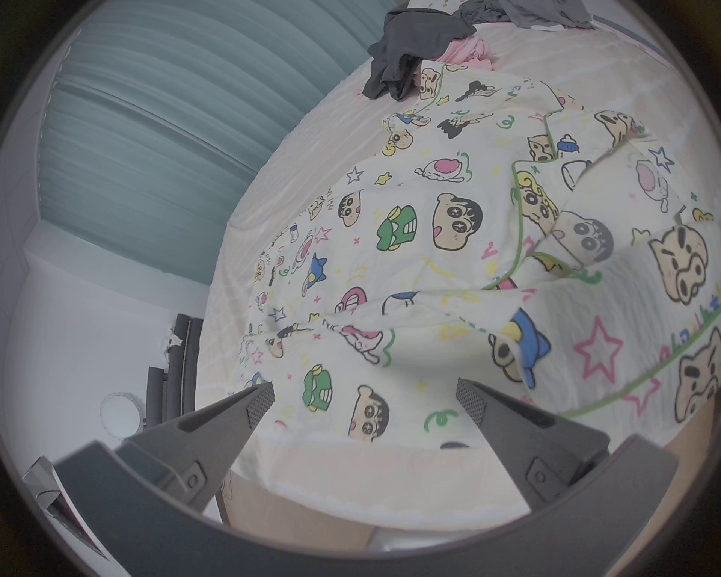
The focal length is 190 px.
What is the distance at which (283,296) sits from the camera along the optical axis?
28.0 cm

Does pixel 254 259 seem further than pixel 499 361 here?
Yes

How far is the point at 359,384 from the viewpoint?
0.145m

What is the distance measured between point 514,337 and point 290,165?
0.713m

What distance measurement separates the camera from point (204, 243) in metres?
1.623

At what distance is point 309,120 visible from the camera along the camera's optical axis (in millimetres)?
703

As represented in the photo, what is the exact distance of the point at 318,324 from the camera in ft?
0.615

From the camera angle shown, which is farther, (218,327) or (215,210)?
(215,210)

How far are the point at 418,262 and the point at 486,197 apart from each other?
2.86 inches

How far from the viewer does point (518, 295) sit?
0.084m

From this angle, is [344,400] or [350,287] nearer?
[344,400]

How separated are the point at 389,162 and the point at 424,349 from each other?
0.706 feet

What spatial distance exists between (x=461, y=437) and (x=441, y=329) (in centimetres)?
6.6

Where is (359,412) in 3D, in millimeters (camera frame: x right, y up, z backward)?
(-1, -99, -139)

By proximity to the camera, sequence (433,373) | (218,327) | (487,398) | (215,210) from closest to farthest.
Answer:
(487,398) < (433,373) < (218,327) < (215,210)

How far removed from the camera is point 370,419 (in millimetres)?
130

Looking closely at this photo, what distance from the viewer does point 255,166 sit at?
1.230 metres

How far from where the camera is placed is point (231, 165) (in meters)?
1.156

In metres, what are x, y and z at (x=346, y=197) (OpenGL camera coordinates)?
(-0.017, 0.119, -0.238)

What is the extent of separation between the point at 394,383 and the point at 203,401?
76.5 centimetres

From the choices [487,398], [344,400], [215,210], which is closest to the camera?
[487,398]

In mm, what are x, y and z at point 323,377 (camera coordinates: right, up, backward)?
(-34, -83, -170)

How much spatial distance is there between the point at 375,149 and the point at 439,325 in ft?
0.886
